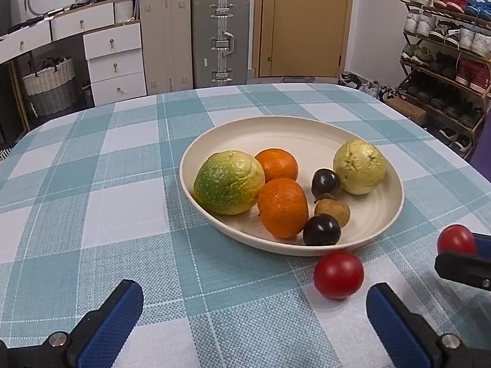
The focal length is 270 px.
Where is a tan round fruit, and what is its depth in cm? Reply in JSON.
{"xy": [335, 208], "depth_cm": 18.6}
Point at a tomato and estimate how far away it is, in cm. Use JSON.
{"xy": [337, 277], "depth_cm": 14.6}
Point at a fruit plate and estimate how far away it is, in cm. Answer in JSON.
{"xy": [313, 143], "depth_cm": 29.9}
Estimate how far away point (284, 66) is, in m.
2.409
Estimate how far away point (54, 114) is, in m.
1.347
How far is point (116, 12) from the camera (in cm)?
116.2
